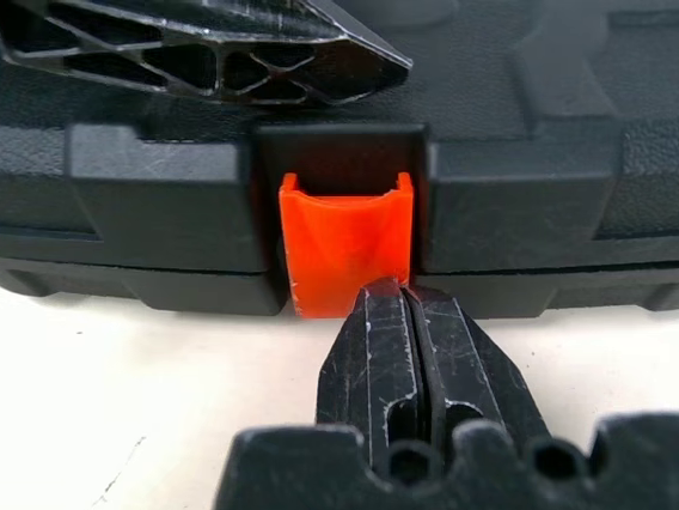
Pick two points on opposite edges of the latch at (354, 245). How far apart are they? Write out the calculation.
Physical span ≈ 2.8 cm
Endpoints: (283, 245), (411, 245)
Span in the image = 411 - 283 = 128 px
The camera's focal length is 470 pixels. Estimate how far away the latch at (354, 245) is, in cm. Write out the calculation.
Depth = focal length * physical span / span in the image = 470 * 2.8 / 128 = 10.3 cm
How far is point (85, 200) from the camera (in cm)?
9.5
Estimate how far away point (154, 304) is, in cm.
13.0
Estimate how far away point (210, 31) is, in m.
0.08
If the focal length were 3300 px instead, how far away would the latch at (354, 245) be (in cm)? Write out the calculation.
Depth = focal length * physical span / span in the image = 3300 * 2.8 / 128 = 72.2 cm
